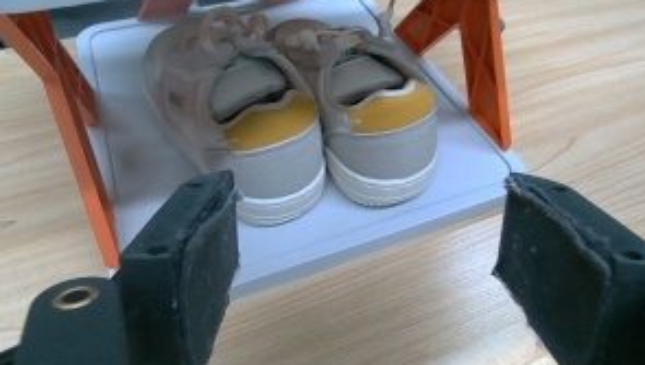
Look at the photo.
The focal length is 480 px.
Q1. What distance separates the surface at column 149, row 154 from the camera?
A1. 28.4 cm

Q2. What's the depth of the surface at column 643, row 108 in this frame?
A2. 35.0 cm

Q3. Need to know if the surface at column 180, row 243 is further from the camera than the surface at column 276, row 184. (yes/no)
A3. no

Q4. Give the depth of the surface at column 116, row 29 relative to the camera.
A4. 36.8 cm

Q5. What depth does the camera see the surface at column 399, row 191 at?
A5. 24.9 cm

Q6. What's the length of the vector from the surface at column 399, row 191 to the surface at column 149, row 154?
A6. 14.9 cm

